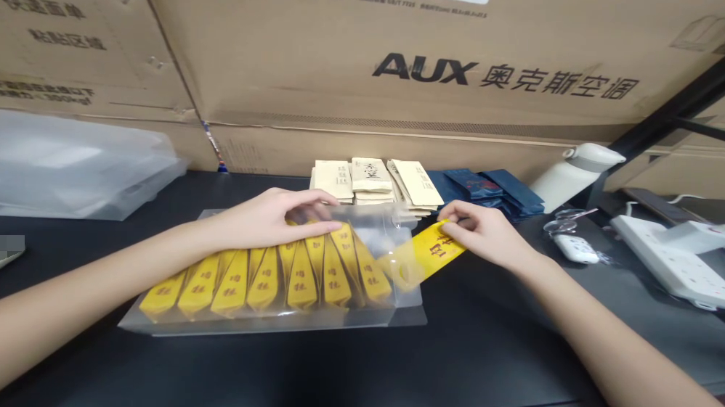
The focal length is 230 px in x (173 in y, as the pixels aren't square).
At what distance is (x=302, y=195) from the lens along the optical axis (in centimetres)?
24.8

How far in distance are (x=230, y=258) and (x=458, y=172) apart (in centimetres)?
39.2

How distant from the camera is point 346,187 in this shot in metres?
0.340

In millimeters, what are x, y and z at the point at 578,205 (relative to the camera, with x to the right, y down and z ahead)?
(456, 4, 472)

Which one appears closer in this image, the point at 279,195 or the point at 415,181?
the point at 279,195

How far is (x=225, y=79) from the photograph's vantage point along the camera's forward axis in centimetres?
27.7

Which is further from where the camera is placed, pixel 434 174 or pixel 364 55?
pixel 434 174

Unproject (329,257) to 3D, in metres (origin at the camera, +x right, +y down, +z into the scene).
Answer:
(-0.034, 0.073, 0.247)

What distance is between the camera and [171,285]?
21.5 centimetres

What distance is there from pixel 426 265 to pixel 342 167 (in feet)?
0.763

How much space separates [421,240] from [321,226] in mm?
129

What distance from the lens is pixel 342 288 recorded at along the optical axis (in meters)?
0.224

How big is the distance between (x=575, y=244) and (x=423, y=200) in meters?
0.257

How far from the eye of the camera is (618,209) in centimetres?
53.9

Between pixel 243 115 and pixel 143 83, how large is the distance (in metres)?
0.119

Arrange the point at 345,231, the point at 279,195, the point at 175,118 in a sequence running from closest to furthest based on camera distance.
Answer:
the point at 279,195
the point at 345,231
the point at 175,118

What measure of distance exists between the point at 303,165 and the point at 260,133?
99mm

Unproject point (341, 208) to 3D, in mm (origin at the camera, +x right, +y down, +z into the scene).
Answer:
(-31, 10, 345)

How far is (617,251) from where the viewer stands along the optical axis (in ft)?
1.284

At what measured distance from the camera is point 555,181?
38.5 cm

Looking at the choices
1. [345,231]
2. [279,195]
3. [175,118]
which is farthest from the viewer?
[175,118]

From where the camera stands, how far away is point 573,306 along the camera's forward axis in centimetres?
22.3

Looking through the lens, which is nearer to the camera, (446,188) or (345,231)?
(345,231)
